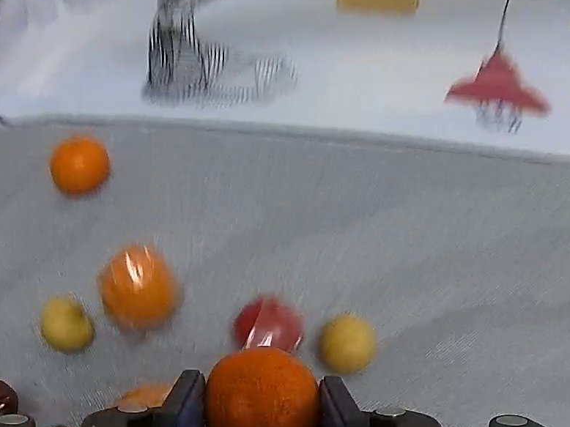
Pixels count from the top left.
Prompt: Does the left side of the frame lie nearer to the deer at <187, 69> than the right side does?
Response: Yes.

Prompt: A curtain is raised over the photo from its bottom edge. Which of the round yellow fruit at <346, 337> or the deer gets covered first?
Response: The round yellow fruit.

Prompt: Sweeping your eyes across the image from left to right, which do you reach first, the deer or the round yellow fruit at <346, 337>?
Response: The deer.

Prompt: If this picture were rotated 90 degrees counterclockwise, which of the round yellow fruit at <346, 337> or the deer would be further left?
Response: The deer.

Prompt: Which would a lidar pulse from the camera bounce back from later: the deer or the orange at <261, 393>?
Response: The deer.

Prompt: Would a camera move just long enough to touch the deer be too short to touch the orange at <261, 393>?
Response: No.

